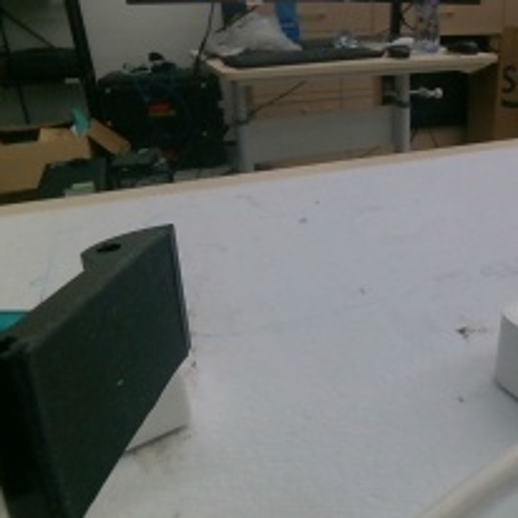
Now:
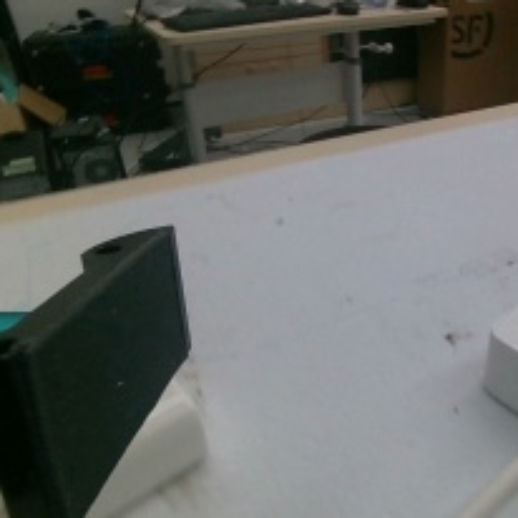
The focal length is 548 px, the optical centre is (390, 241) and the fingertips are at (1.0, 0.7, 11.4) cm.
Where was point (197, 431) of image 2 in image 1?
[183, 401]
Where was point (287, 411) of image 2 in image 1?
[281, 388]
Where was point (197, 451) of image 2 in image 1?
[180, 419]
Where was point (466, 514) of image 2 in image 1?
[455, 493]
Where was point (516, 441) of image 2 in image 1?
out of view
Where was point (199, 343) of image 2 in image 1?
[202, 322]
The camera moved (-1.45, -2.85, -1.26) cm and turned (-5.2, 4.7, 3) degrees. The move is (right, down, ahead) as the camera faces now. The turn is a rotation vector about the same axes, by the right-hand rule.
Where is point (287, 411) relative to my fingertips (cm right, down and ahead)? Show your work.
Same point in image 1: (281, 388)
Lens distortion: small
Corrected for the turn = (281, 388) rotated by (5.2, -4.7, -3) degrees = (243, 345)
Disparity in y = 345 − 411 = -66 px
Pixels from centre = 345 − 241 = 104 px
Depth = (focal length × move down − pixels from centre × move ahead) / disparity = (548 × (-2.85) − 104 × (-1.26)) / (-66) = (-1561.8 − (-131.04)) / (-66) = -1430.76 / (-66) = 21.7 cm
Right of the camera = (x − centre x) × depth / focal length = (287 − 390) × 21.7 / 548 = -4.1 cm
Down from the camera = (y − centre y) × depth / focal length = (411 − 241) × 21.7 / 548 = 6.7 cm
From the fingertips = (right, down, depth) − fingertips = (-4.1, 6.7, 21.7) − (1.0, 0.7, 11.4) = (-5.1, 6.0, 10.3) cm
Is that point where the fingertips would close? no
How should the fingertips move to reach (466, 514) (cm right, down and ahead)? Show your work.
Same point in image 1: (455, 493)
Lens distortion: small
Corrected for the turn = (455, 493) rotated by (5.2, -4.7, -3) degrees = (419, 431)
Disparity in y = 431 − 514 = -83 px
Pixels from centre = 431 − 241 = 190 px
Depth = (focal length × move down − pixels from centre × move ahead) / disparity = (548 × (-2.85) − 190 × (-1.26)) / (-83) = (-1561.8 − (-239.4)) / (-83) = -1322.4 / (-83) = 15.9 cm
Right of the camera = (x − centre x) × depth / focal length = (466 − 390) × 15.9 / 548 = 2.2 cm
Down from the camera = (y − centre y) × depth / focal length = (514 − 241) × 15.9 / 548 = 7.9 cm
From the fingertips = (right, down, depth) − fingertips = (2.2, 7.9, 15.9) − (1.0, 0.7, 11.4) = (1.2, 7.2, 4.5) cm
Is that point where the fingertips would close? no
